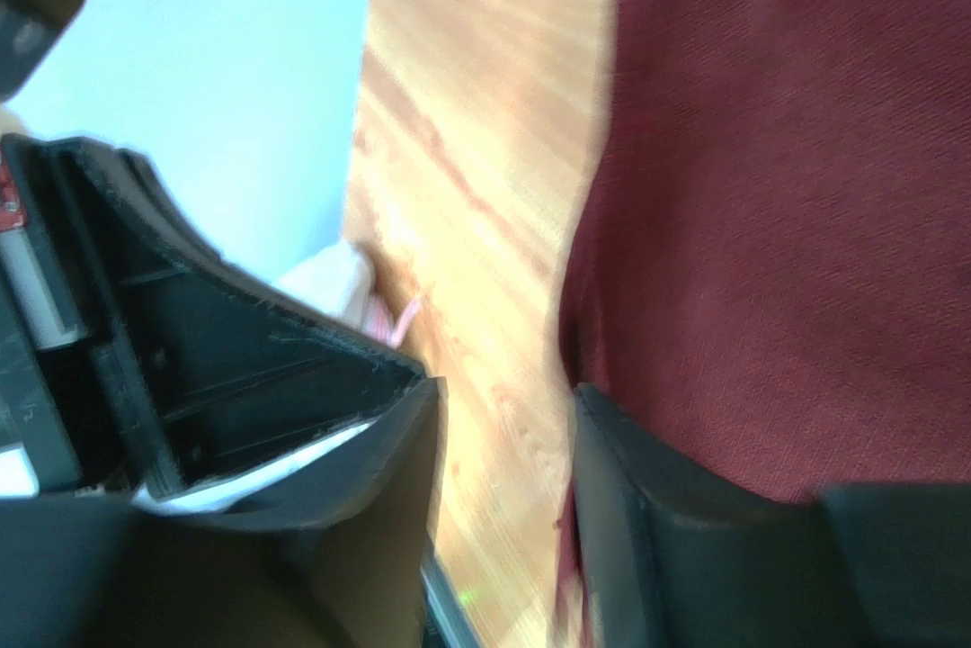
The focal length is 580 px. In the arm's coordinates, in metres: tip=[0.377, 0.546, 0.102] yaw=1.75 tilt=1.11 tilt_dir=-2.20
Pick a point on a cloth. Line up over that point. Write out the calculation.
Cloth: pixel (825, 300)
Where the gripper would land: (699, 347)
Error right in the picture ≈ 0.040 m
Error up in the picture ≈ 0.020 m
Picture right, in the arm's axes = (cos(yaw), sin(yaw)) = (cos(1.75), sin(1.75)) = (-0.178, 0.984)
Picture up, in the arm's axes = (-sin(yaw), cos(yaw)) = (-0.984, -0.178)
Move = error right * picture right + error up * picture up = 0.040 * (-0.178, 0.984) + 0.020 * (-0.984, -0.178) = (-0.027, 0.036) m
Target = tip + move = (0.377, 0.546) + (-0.027, 0.036) = (0.350, 0.582) m
Distance to move = sqrt((-0.027)^2 + 0.036^2) = 0.045 m
Lined up before the move (within 0.02 m)? 0.045 >= 0.02, so no
